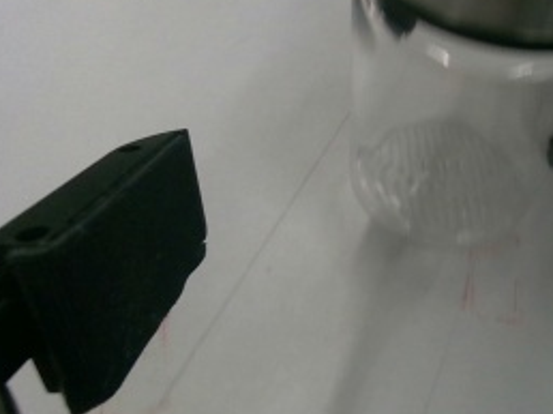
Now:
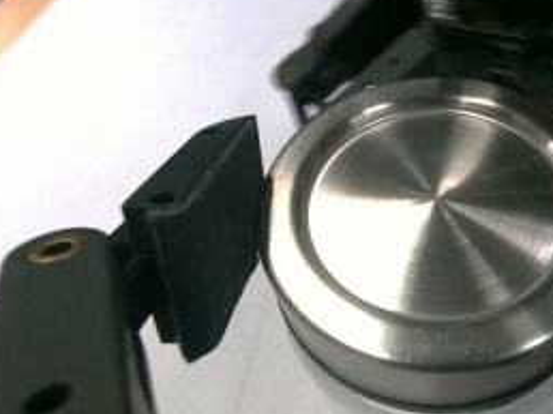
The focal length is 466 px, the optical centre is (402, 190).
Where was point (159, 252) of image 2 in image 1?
on the gripper
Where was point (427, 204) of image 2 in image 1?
out of view
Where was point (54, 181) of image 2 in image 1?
out of view
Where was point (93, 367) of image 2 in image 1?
on the gripper
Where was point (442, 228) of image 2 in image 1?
out of view
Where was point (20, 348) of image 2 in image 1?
on the gripper
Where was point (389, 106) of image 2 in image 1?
out of view
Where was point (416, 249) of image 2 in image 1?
out of view
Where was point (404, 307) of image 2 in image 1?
out of view
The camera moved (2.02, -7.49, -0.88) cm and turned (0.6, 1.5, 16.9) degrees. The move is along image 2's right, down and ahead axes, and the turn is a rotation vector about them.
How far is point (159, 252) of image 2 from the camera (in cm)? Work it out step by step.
In image 1: it moves with the camera, so can't triangulate
Depth ≈ 7.3 cm
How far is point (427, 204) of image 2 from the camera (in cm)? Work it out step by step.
In image 1: out of view, so can't triangulate
Depth ≈ 8.8 cm
